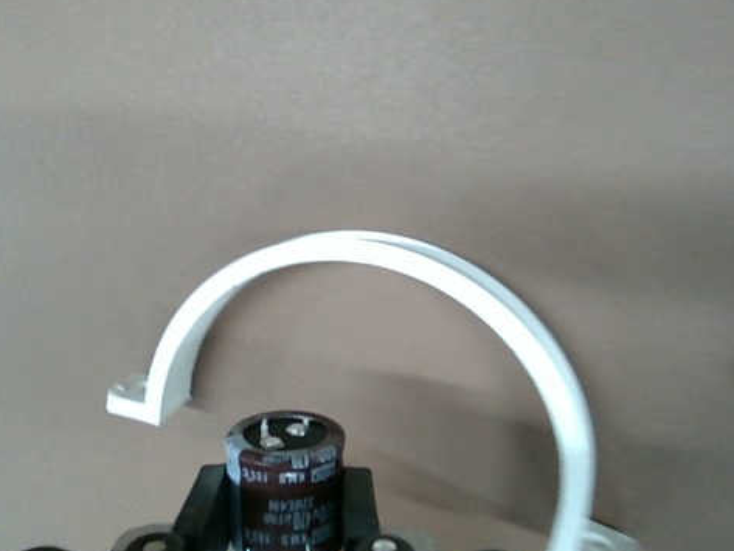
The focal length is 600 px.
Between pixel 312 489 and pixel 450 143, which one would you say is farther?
pixel 450 143

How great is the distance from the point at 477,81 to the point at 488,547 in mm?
166

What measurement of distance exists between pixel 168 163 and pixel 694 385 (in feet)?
0.650

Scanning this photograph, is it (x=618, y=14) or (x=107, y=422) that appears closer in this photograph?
(x=618, y=14)

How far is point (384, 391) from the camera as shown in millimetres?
223

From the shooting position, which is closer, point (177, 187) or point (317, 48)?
point (317, 48)

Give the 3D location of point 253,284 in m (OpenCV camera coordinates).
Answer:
(-0.044, 0.004, 0.230)

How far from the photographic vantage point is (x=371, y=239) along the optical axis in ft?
0.678

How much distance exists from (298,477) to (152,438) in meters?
0.142

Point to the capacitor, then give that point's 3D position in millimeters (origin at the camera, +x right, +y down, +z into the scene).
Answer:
(283, 534), at (-21, 64, 144)

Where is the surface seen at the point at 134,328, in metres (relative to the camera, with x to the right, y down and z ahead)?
(-0.100, 0.023, 0.250)

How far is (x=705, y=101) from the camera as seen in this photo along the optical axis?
0.178 meters

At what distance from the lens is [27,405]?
277mm

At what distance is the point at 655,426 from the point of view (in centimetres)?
19.9

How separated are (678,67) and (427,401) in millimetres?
130

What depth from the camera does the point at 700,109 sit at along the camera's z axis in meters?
0.178

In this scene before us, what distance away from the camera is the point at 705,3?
0.568ft

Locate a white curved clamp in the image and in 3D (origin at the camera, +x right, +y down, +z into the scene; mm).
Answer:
[441, 266], at (22, -3, 184)

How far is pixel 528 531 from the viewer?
0.219m
